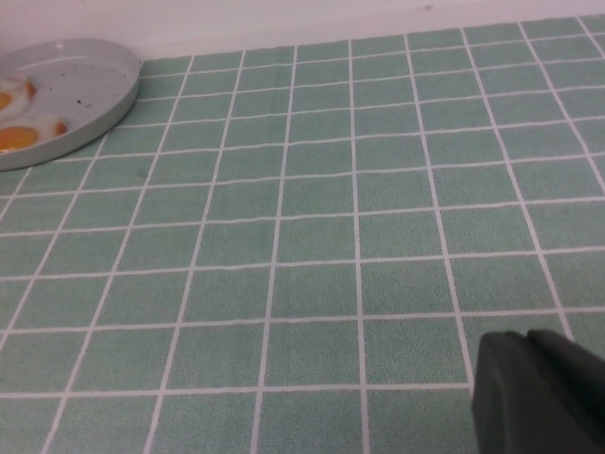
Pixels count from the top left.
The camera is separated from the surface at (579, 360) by 96 mm.
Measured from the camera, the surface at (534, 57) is 459 mm away.
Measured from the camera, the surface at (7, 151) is 429 mm away.
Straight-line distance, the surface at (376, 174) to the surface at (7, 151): 276 mm.
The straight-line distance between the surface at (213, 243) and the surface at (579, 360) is 269 mm.
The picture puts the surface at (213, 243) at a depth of 345 mm.
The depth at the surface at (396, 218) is 341 mm.
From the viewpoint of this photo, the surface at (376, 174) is 375 mm away.
